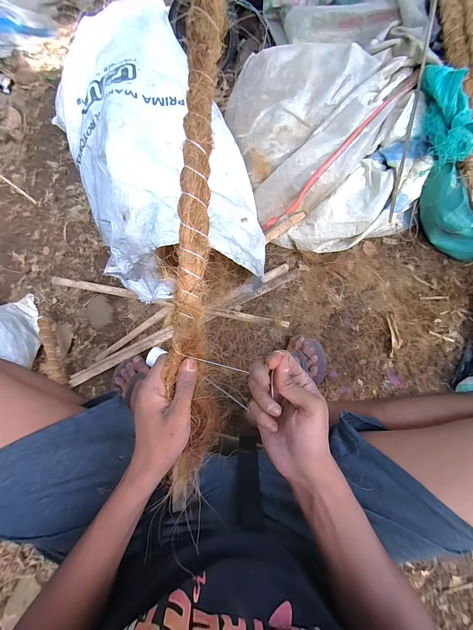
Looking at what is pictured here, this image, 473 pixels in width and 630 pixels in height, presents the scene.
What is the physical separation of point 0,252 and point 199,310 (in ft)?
3.073

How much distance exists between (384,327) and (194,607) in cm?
67.3

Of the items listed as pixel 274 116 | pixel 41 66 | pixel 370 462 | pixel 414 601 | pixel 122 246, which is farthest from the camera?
pixel 41 66

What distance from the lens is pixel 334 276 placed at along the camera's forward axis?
2.443ft

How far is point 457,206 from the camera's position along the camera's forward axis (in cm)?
60.0

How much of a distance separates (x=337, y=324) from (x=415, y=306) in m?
0.217

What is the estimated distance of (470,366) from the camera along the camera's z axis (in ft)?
2.328

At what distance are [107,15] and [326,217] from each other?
0.746 m

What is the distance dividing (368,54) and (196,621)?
92.4 cm

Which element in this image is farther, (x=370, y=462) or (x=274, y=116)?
(x=274, y=116)

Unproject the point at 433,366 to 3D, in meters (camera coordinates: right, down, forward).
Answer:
(0.512, 0.134, 0.725)

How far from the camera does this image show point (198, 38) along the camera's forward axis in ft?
0.874

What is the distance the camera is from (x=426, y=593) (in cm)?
65.8

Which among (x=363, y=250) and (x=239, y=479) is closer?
(x=239, y=479)

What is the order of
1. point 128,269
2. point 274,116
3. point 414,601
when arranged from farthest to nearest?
point 274,116 → point 128,269 → point 414,601

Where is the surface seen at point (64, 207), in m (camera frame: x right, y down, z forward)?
(-0.529, -0.330, 0.861)

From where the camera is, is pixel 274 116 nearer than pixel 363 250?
Yes

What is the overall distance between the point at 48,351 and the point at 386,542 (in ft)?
2.706

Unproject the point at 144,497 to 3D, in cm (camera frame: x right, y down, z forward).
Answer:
(-10.1, 20.0, 30.6)

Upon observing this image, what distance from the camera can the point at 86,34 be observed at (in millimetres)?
678

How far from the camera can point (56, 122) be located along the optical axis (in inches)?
34.26

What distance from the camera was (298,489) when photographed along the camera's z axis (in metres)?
0.310

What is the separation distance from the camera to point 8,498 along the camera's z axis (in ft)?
1.017
